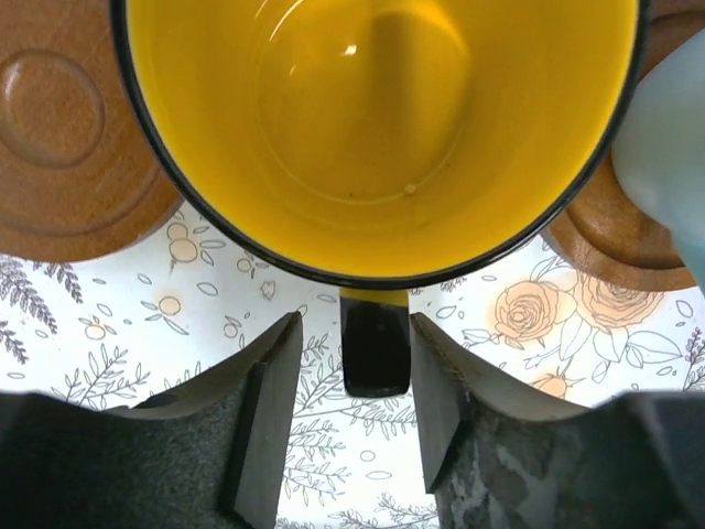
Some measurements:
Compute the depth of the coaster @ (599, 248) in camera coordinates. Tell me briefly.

That's 16.4 cm.

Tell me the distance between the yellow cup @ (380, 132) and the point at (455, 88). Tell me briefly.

Approximately 2.9 cm.

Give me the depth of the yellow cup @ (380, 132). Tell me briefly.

Looks like 15.5 cm.

